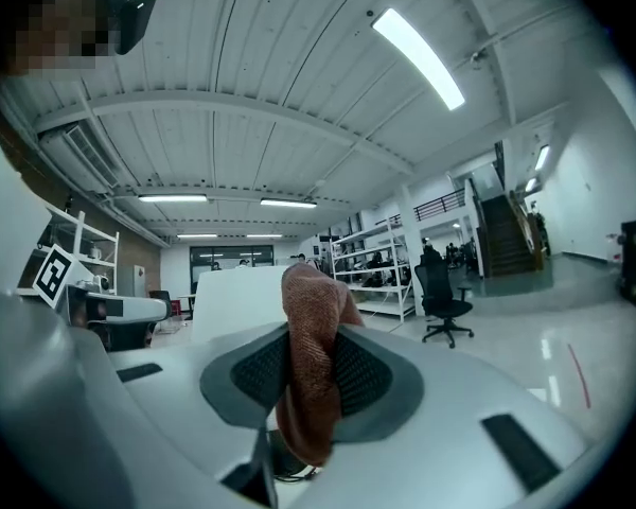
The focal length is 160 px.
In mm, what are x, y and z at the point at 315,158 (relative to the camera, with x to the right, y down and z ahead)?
(-36, -1534, 2310)

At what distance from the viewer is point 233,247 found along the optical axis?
4776mm

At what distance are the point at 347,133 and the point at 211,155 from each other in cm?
193.1

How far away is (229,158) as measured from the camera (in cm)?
196.8

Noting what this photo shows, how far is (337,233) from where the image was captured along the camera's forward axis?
242.89 inches

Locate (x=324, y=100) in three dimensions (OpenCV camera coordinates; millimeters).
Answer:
(86, -1662, 1302)

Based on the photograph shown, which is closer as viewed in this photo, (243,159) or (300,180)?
(243,159)

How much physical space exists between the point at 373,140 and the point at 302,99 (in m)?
1.21

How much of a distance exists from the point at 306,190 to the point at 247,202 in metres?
1.41

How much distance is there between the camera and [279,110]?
129.0 centimetres

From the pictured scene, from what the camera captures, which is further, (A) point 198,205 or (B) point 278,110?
(A) point 198,205

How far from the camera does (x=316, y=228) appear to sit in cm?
523.1

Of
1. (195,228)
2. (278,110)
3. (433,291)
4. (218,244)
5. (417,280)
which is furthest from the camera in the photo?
(218,244)

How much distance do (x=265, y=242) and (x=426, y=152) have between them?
4942 mm

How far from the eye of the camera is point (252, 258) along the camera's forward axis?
506.7cm

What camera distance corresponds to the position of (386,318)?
287.3cm

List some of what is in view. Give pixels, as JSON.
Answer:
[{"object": "reddish-brown cloth", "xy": [312, 371]}]

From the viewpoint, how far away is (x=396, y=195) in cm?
297.4
